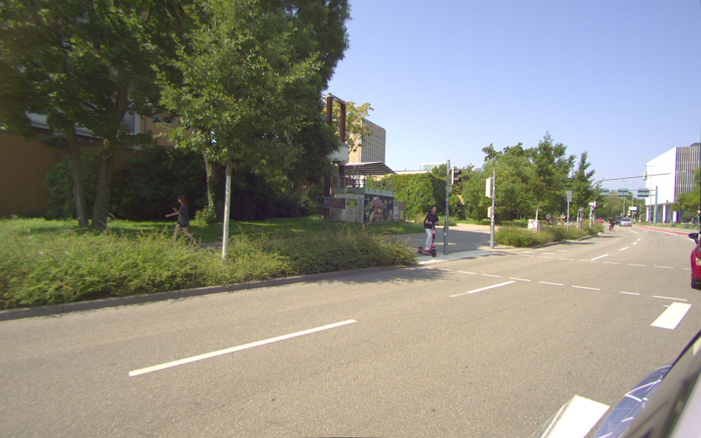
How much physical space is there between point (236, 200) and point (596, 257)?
19.8m

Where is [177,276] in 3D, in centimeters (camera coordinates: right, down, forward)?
(-329, 117, 707)

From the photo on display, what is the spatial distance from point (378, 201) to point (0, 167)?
68.7 feet

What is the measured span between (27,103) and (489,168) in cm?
4045

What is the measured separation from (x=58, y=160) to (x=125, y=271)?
20.3 m

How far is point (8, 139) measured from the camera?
19272 mm

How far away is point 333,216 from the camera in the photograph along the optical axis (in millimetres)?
25099

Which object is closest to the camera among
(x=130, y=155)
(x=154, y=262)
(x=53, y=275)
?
(x=53, y=275)

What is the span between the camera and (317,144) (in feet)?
57.0

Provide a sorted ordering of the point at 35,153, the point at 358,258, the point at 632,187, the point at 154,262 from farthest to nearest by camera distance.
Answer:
the point at 632,187 → the point at 35,153 → the point at 358,258 → the point at 154,262

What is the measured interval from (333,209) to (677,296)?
1974 centimetres

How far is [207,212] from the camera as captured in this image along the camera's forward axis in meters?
19.1

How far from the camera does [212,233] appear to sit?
1488cm

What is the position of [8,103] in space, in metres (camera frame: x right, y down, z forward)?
(-9.03, -2.87, 9.70)

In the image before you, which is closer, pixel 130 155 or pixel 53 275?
pixel 53 275

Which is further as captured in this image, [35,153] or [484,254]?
[35,153]

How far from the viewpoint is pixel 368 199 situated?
2484cm

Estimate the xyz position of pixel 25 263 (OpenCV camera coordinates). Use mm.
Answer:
(-5058, 740, 5726)

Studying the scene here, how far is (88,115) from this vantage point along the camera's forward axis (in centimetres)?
1152

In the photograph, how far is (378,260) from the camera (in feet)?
33.0

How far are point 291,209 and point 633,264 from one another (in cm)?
2425

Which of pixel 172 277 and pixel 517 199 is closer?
pixel 172 277

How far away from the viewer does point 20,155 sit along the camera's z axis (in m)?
19.7
